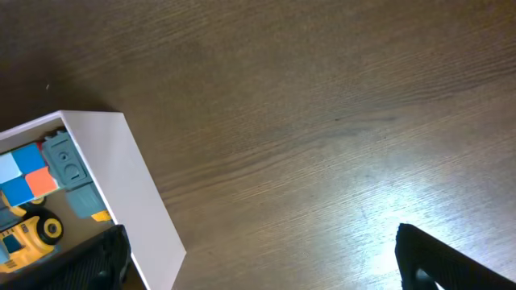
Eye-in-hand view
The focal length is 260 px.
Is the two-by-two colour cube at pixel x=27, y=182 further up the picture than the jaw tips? Yes.
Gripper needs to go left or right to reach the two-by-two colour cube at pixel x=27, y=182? Left.
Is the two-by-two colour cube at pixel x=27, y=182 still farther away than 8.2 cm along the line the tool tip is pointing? Yes.
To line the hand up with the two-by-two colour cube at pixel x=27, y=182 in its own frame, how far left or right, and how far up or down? Left 22.3 cm; down 6.8 cm.
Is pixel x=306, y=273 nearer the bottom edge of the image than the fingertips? Yes.
